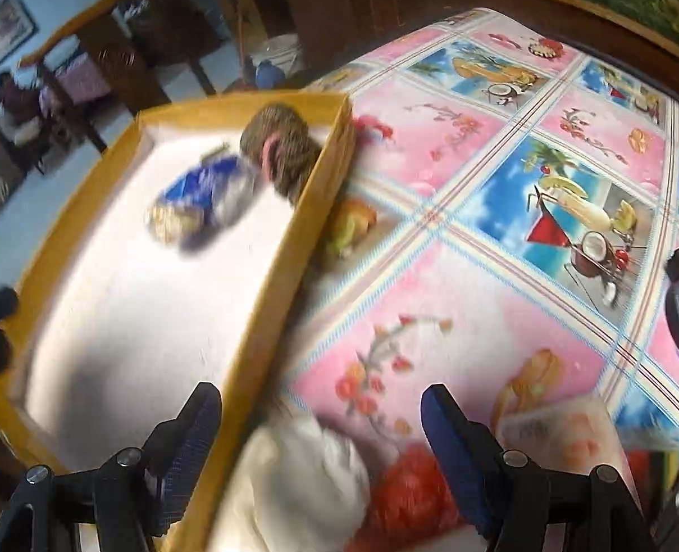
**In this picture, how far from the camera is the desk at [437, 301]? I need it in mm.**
About 188 mm.

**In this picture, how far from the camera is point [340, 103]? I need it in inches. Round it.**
Approximately 10 in.

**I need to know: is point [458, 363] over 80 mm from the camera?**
Yes

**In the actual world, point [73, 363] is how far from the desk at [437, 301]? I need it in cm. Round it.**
Looks like 27 cm.

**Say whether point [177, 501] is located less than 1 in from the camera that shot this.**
No

